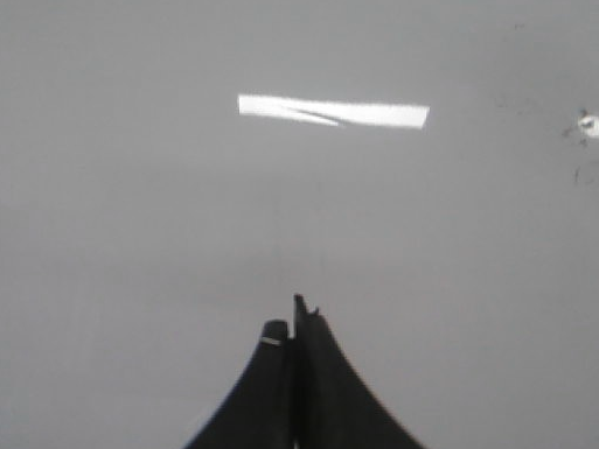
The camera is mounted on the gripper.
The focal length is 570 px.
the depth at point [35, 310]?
Point [35, 310] sits about 42.8cm away.

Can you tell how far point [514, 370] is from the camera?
Its depth is about 44.3cm.

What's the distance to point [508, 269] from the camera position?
The camera is 43.0cm from point [508, 269].

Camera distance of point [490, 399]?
About 44.6cm.

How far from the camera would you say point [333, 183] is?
Depth: 41.8cm.

